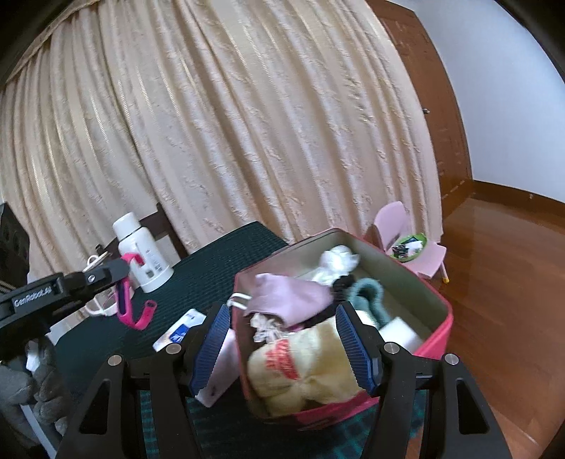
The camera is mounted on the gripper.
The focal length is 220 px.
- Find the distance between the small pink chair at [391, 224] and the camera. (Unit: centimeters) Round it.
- The small pink chair at [391, 224] sits 98 centimetres from the camera.
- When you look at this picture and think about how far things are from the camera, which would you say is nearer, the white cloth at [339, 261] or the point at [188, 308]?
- Measured from the camera, the closer of the white cloth at [339, 261] and the point at [188, 308] is the white cloth at [339, 261].
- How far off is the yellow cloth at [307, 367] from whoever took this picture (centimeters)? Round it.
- The camera is separated from the yellow cloth at [307, 367] by 14 centimetres.
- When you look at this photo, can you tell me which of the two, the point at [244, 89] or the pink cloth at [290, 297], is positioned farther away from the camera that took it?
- Of the point at [244, 89] and the pink cloth at [290, 297], the more distant from the viewpoint is the point at [244, 89].
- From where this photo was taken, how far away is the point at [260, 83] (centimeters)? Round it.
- Looking through the camera, the point at [260, 83] is about 67 centimetres away.
